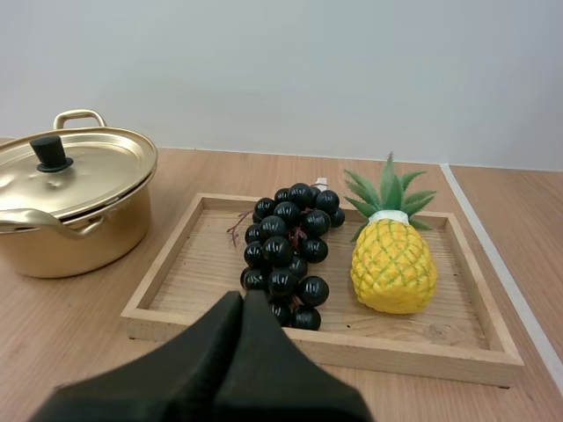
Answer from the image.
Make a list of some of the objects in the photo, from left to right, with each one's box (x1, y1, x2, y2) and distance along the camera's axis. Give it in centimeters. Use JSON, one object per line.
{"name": "gold metal pot", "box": [0, 110, 157, 278], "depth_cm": 26.6}
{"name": "wooden tray", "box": [121, 193, 523, 386], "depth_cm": 24.2}
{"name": "black grape bunch", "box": [240, 183, 345, 331], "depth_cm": 25.9}
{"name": "yellow toy pineapple", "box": [346, 153, 437, 314], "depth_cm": 22.3}

